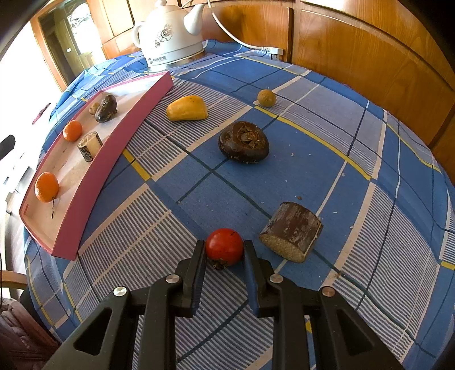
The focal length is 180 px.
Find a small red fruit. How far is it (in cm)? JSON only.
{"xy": [224, 248], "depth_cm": 10.6}
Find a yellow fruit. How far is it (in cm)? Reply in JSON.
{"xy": [187, 111], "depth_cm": 17.4}
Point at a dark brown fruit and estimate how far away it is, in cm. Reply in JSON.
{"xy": [244, 145], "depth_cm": 14.3}
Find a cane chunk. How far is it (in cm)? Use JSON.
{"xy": [291, 232], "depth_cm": 9.5}
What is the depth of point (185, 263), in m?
0.095
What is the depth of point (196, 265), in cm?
9.0
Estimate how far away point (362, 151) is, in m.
0.155
